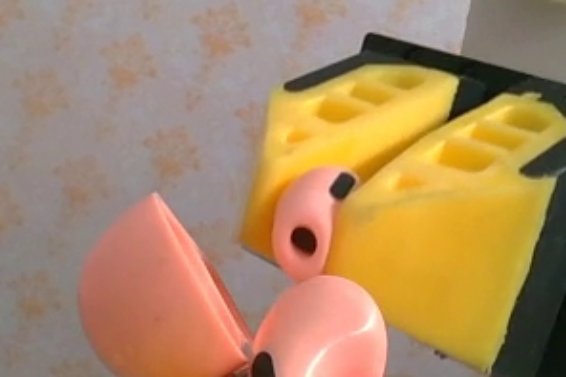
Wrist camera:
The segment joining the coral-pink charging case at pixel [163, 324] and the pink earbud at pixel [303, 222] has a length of 2.7 centimeters.
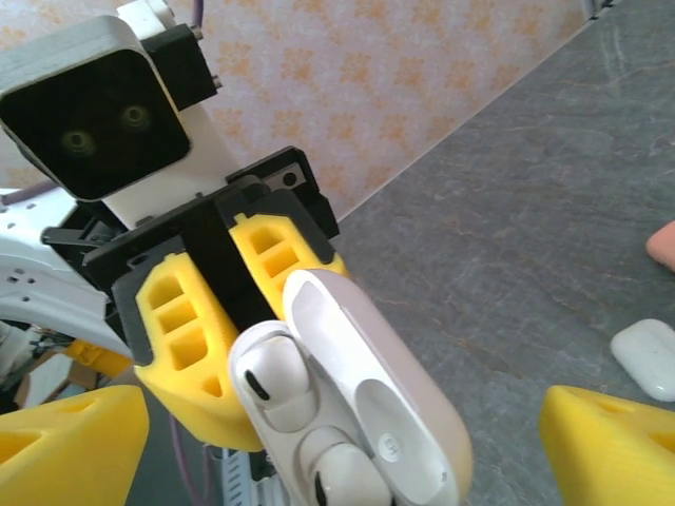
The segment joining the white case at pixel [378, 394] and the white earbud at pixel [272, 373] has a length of 2.4 centimeters.
